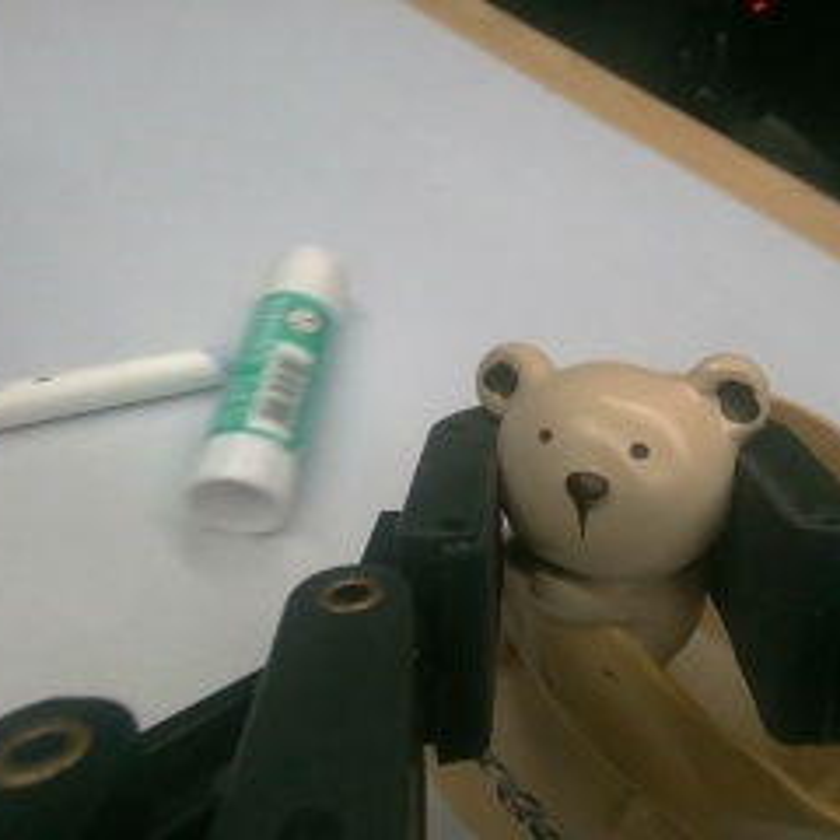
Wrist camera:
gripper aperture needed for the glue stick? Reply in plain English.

25 mm wide.

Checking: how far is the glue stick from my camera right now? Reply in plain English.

The glue stick sits about 185 mm away.

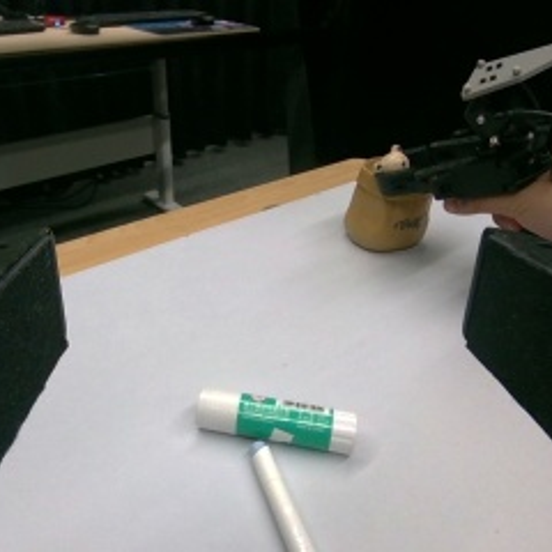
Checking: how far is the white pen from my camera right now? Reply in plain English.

The white pen sits about 289 mm away.

